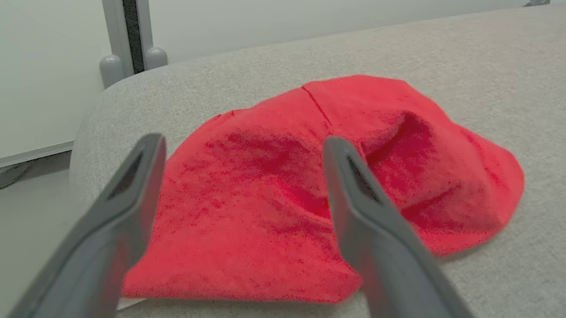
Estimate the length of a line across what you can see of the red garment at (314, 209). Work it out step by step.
True size ≈ 10.9 cm
Endpoints: (274, 96), (346, 299)
Size in the image = sqrt((346 - 274)^2 + (299 - 96)^2) = 215 px
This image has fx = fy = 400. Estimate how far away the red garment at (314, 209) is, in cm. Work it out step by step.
Depth = focal length * true size / size in the image = 400 * 10.9 / 215 = 20.3 cm
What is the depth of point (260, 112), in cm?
21.9
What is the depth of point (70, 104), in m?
0.723
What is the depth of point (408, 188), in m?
0.206
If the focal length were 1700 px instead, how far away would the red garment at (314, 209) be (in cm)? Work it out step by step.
Depth = focal length * true size / size in the image = 1700 * 10.9 / 215 = 86.2 cm
